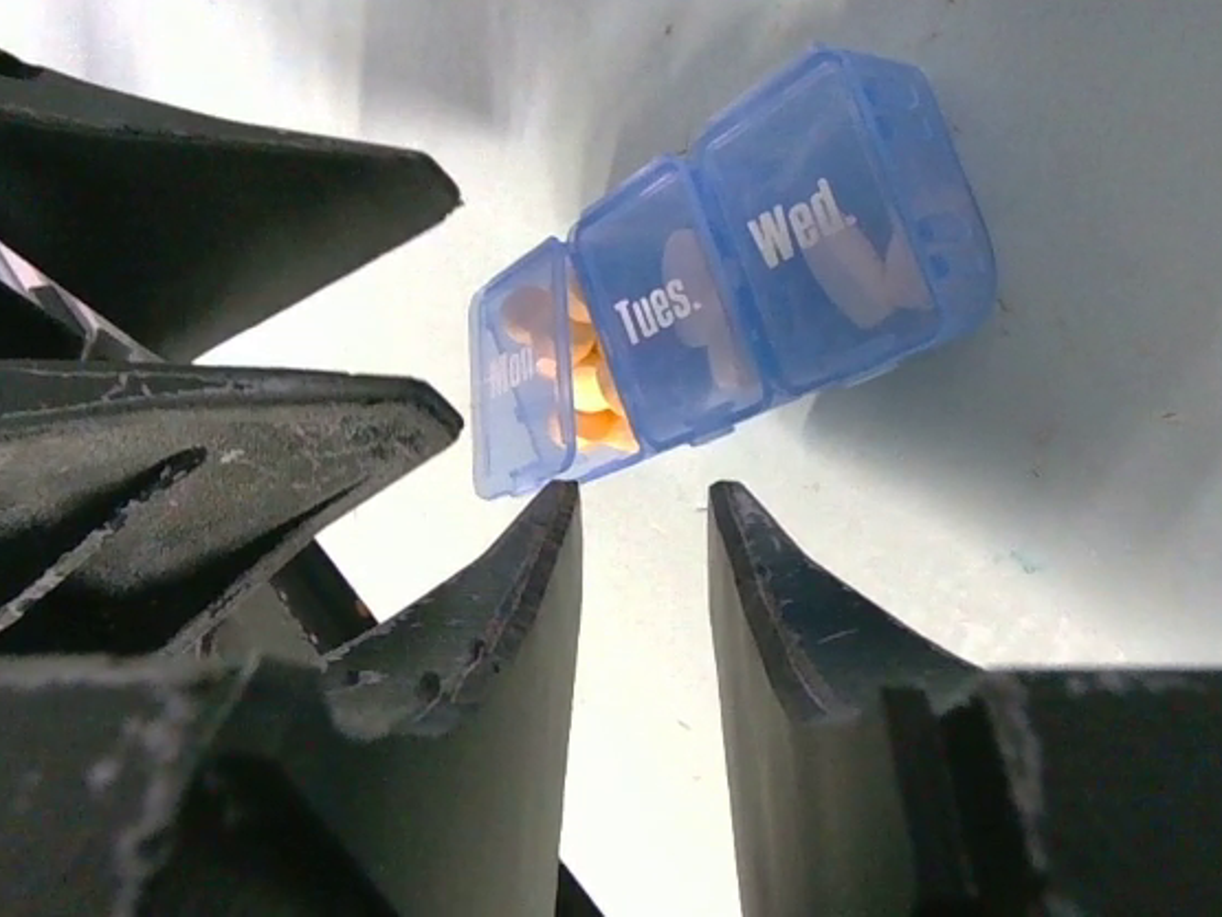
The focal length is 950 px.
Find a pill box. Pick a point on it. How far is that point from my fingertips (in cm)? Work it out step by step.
Where the fingertips would meet: at (643, 502), depth ≈ 14.9 cm
Pill box: at (779, 262), depth ≈ 12.0 cm
Forward = object depth − fingertip depth = 12.0 − 14.9 = -2.9 cm
Right of the fingertips ≈ 1.7 cm
Down from the fingertips ≈ -3.4 cm
Total distance = √(forward² + right² + down²) = √((-2.9)² + 1.7² + (-3.4)²) = 4.8 cm
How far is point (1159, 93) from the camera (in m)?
0.108
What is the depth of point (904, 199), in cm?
11.1
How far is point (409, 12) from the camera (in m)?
0.207
